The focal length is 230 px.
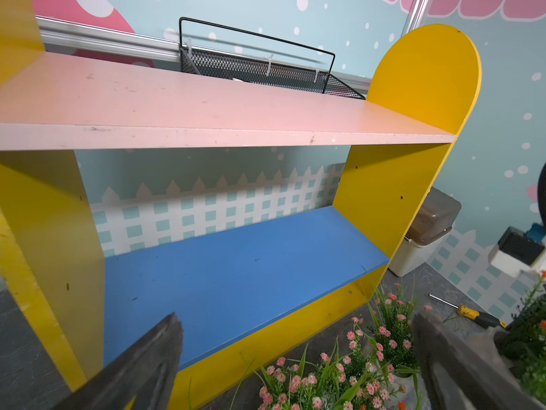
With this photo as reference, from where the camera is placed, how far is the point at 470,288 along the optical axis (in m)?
0.64

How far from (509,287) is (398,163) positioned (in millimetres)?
500

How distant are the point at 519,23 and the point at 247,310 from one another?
2.703 feet

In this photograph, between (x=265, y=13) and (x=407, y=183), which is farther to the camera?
(x=265, y=13)

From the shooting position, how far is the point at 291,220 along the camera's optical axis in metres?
0.54

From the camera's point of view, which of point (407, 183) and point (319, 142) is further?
point (407, 183)

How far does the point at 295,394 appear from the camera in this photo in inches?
10.17

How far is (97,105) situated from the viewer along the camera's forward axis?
0.493 feet

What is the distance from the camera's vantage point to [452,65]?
1.063 feet

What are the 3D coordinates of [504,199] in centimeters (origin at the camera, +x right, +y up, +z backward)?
(60.6, 1.4, -53.4)

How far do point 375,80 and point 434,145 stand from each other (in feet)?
0.60

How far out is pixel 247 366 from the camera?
0.41 meters

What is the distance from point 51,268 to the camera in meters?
0.18

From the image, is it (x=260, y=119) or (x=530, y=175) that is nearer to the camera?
(x=260, y=119)

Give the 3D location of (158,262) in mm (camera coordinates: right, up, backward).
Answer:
(-182, -86, -394)

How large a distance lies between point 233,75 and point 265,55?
0.10 meters

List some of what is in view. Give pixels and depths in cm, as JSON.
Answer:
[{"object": "screwdriver", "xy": [469, 313], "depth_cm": 54.2}]

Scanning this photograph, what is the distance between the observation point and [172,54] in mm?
422
